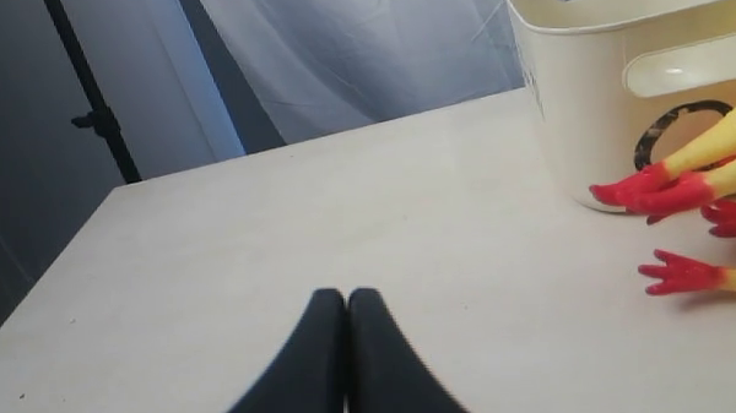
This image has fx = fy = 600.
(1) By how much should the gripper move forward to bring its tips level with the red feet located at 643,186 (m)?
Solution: To be level with the red feet located at 643,186, the gripper must still advance 0.202 m.
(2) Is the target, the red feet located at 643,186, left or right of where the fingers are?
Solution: Compared with the jaws, the red feet located at 643,186 is off to the right.
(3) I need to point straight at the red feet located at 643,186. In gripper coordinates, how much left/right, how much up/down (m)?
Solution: To line the gripper up with the red feet located at 643,186 in its own frame, it should move 0.160 m right and 0.051 m down.
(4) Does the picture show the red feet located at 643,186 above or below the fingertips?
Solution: In the picture, the red feet located at 643,186 is above the fingertips.
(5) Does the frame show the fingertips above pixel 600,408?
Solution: Yes.
